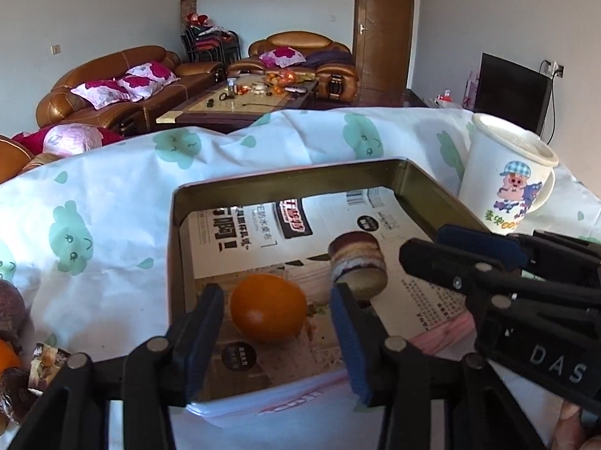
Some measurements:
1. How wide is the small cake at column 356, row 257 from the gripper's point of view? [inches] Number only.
1.3
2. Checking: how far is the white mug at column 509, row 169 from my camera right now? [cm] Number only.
17.1
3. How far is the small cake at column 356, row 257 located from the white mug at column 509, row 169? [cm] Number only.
16.3
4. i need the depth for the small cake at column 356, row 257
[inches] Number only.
6.0
